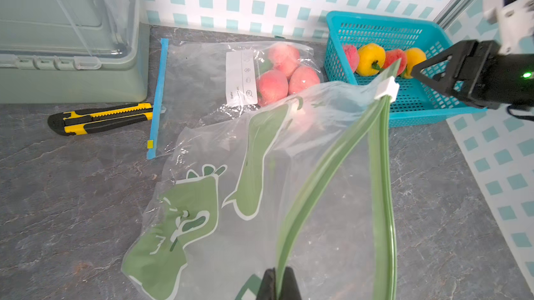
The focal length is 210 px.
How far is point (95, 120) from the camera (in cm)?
34.6
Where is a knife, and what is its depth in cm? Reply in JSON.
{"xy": [99, 118], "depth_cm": 34.9}
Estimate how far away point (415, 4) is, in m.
0.59
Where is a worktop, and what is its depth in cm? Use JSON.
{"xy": [36, 191], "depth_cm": 30.2}
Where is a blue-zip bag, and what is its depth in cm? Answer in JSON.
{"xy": [198, 76], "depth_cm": 44.0}
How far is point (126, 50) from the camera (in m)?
0.29
